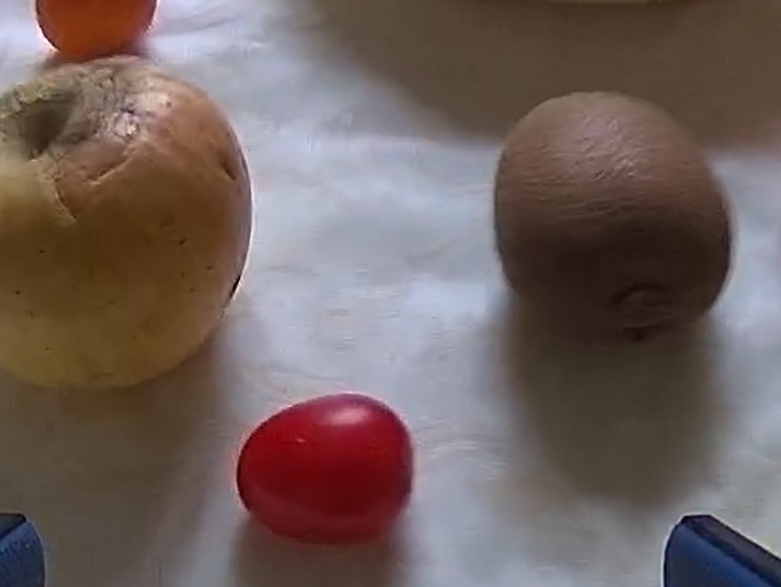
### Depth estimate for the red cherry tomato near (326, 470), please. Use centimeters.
18.5

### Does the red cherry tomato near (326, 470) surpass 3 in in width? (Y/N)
N

